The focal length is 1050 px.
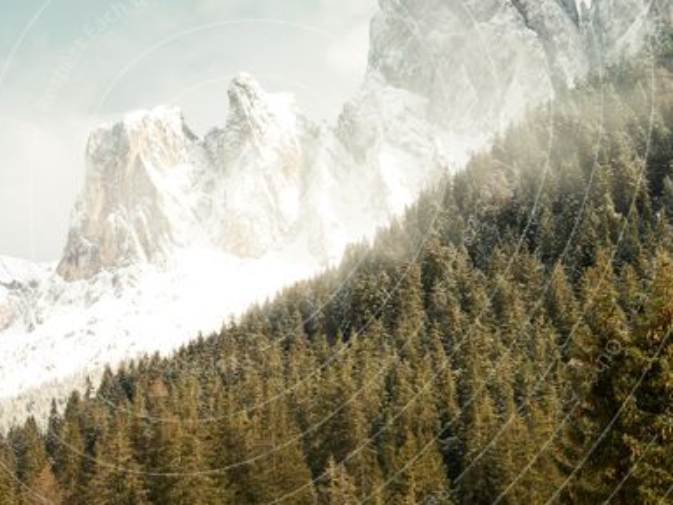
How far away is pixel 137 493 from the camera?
55990 mm

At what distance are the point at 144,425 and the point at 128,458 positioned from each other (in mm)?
11564

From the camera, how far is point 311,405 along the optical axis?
75328 millimetres

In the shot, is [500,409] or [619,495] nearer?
[619,495]

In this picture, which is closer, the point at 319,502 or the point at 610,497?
the point at 610,497

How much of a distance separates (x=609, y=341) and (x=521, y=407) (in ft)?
138

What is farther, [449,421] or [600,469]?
[449,421]

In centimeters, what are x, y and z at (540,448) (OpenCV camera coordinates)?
(1086, 1049, 5779)

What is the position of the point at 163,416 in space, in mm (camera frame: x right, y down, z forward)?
(-10996, 10435, 66189)

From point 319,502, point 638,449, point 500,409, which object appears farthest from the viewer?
point 500,409

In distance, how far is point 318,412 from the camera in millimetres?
74503

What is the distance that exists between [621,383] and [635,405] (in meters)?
0.86

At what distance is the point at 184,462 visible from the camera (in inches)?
2270

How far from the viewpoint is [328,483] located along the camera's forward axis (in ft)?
200

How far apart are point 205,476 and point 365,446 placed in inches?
502

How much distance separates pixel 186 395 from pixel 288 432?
881 centimetres

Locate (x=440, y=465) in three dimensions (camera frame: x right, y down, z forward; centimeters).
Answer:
(583, 1208, 6056)

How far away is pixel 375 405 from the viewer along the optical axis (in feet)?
245

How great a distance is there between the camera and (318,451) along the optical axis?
70.4 m

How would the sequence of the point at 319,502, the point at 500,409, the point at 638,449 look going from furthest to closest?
the point at 500,409 > the point at 319,502 > the point at 638,449

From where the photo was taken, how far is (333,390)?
75964 mm

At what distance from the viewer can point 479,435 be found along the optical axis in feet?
206

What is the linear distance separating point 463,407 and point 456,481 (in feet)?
26.2
